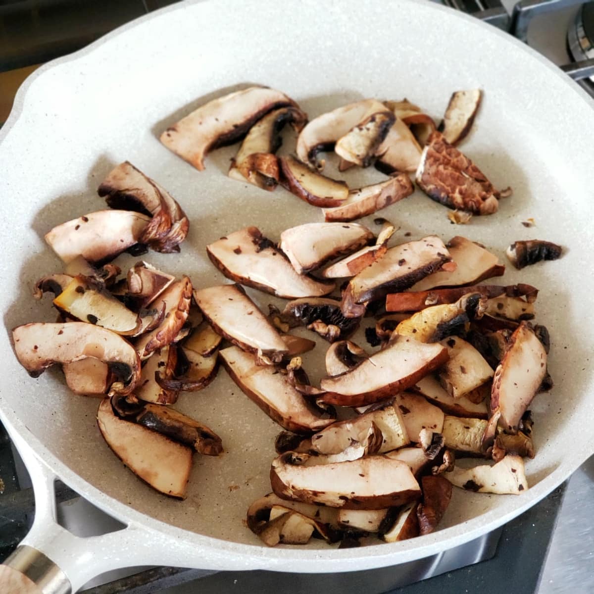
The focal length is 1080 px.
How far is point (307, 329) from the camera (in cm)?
54.2
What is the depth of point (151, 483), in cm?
48.3
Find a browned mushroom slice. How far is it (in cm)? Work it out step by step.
Location: (344, 481)
Edges: (270, 477), (419, 487)
Span in pixels = sqrt((419 - 270)^2 + (487 - 477)^2) = 149 px
Physical span ≈ 6.4 cm
Distance from the camera = focal length * physical span / span in pixels = 1080 * 6.4 / 149 = 46.4 cm
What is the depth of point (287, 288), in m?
0.543
